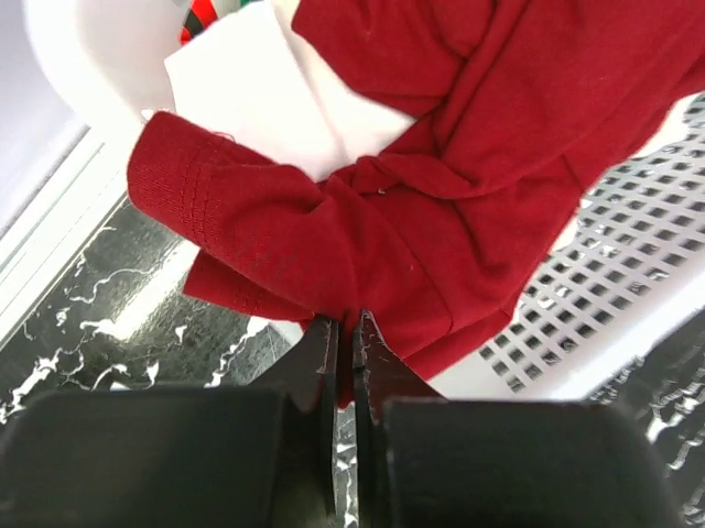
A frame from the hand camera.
lateral gap from the gripper to the red cloth at 530,96	Right by 0.07 m
remaining gripper advance to the red cloth at 530,96	0.08 m
